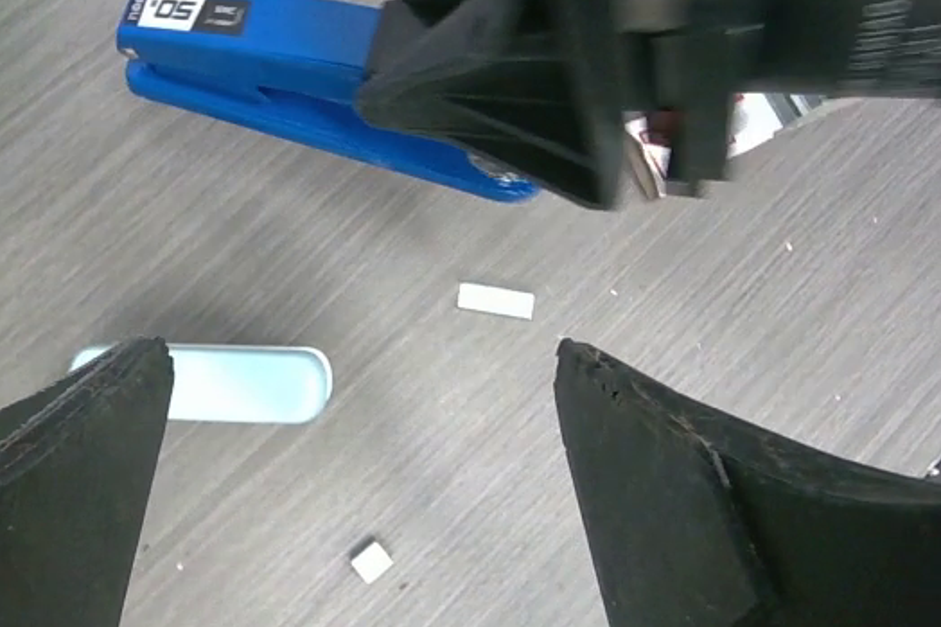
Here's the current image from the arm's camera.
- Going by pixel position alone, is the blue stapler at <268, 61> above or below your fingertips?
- Above
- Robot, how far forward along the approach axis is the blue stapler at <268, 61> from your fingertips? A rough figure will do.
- 10 cm
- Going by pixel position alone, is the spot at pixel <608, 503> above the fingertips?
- No
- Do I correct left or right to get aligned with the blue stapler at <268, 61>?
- Left
